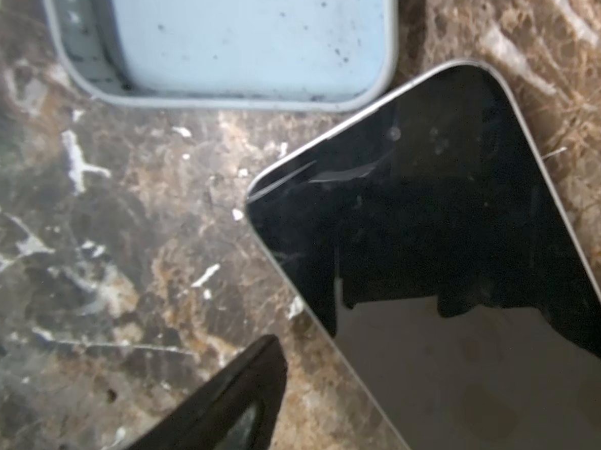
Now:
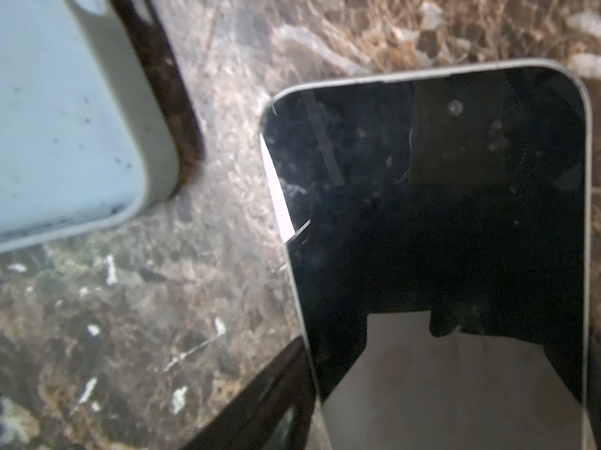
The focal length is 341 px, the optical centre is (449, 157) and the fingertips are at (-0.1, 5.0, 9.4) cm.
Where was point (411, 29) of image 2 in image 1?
out of view
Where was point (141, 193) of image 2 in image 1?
[375, 88]
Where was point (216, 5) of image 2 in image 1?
out of view
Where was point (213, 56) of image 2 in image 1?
out of view
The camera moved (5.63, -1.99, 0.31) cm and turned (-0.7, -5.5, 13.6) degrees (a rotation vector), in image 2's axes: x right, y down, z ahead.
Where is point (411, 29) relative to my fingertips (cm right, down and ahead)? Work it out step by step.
In image 1: out of view, so can't triangulate
Depth: about 7.8 cm
Right of the camera: about -0.9 cm
Down from the camera: about -2.7 cm
From the fingertips = (right, down, depth) - fingertips = (-0.9, -2.7, 7.8) - (-0.1, 5.0, 9.4) = (-0.8, -7.7, -1.6) cm
Is that point where the fingertips would close? no
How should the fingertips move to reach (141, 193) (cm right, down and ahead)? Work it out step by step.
In image 1: (375, 88)
Lens distortion: small
Corrected for the turn = (375, 88) rotated by (0.7, 5.5, -13.6) degrees = (394, 100)
Parallax in x = 394 - 141 = 253 px
Pixels from centre = 394 - 449 = -55 px
Depth = (focal length * move right - pixels from centre * move ahead) / parallax = (341 * 5.63 - (-55) * 0.31) / 253 = (1919.83 - (-17.05)) / 253 = 1936.88 / 253 = 7.7 cm
Right of the camera = (x - centre x) * depth / focal length = (141 - 449) * 7.7 / 341 = -7.0 cm
Down from the camera = (y - centre y) * depth / focal length = (193 - 157) * 7.7 / 341 = 0.8 cm
From the fingertips = (right, down, depth) - fingertips = (-7.0, 0.8, 7.7) - (-0.1, 5.0, 9.4) = (-6.9, -4.2, -1.7) cm
Is that point where the fingertips would close? no
